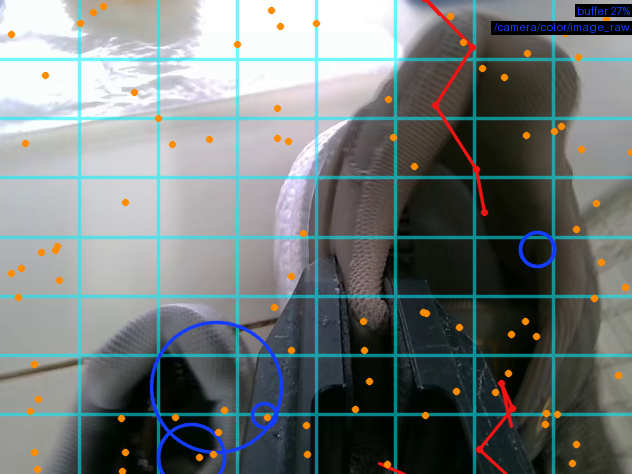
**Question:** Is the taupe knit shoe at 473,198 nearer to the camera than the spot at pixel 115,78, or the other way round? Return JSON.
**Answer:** {"estimate": "taupe knit shoe at 473,198"}

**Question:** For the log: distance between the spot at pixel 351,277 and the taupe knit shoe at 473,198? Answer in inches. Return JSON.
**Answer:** {"estimate_in": 2.0}

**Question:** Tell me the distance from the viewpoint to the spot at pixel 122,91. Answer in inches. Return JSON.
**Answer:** {"estimate_in": 8.0}

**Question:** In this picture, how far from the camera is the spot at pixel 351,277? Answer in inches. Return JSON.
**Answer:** {"estimate_in": 3.0}

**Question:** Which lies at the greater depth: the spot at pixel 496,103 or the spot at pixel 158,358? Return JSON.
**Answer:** {"estimate": "spot at pixel 158,358"}

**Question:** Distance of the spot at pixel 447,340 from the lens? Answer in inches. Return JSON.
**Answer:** {"estimate_in": 2.6}

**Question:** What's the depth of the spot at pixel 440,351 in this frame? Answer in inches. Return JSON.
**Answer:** {"estimate_in": 2.5}

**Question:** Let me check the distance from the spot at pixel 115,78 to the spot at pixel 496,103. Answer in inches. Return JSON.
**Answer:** {"estimate_in": 7.9}

